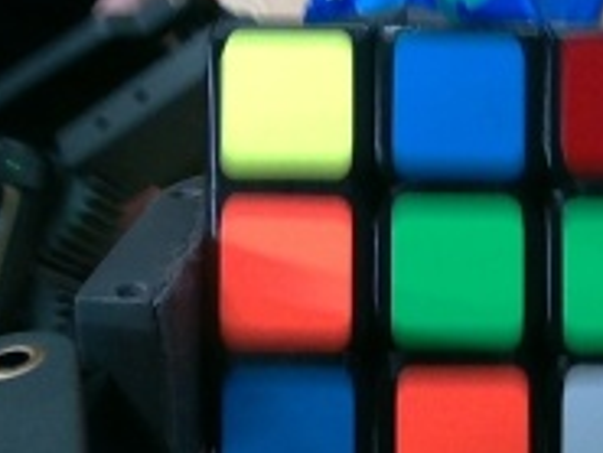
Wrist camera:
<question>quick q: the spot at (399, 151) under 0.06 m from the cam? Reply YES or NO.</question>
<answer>NO</answer>
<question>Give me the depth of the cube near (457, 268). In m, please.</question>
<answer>about 0.083 m</answer>
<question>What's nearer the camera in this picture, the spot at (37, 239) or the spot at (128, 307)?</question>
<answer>the spot at (128, 307)</answer>
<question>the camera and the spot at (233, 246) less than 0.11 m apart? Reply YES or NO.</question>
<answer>YES</answer>
